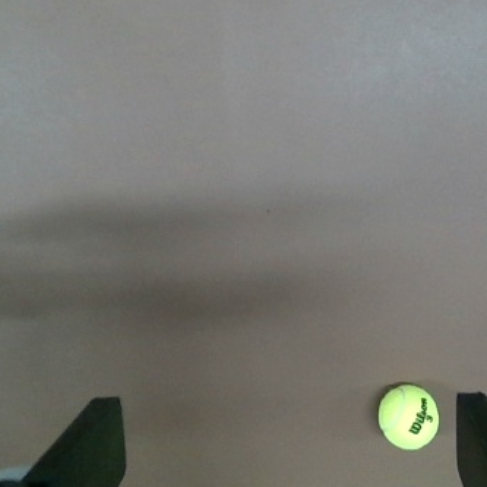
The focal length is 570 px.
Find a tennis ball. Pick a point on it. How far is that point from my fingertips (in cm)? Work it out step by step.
Where the fingertips would meet: pixel (290, 402), depth ≈ 16.4 cm
Tennis ball: pixel (408, 416), depth ≈ 62.5 cm
Ahead = object depth - fingertip depth = 62.5 - 16.4 = 46.1 cm
Right of the fingertips ≈ 10.0 cm
Down from the fingertips ≈ 18.3 cm
Distance = √(ahead² + right² + down²) = √(46.1² + 10.0² + 18.3²) = 50.6 cm
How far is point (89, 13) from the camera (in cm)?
62.2
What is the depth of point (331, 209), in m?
0.65
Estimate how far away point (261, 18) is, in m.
0.62
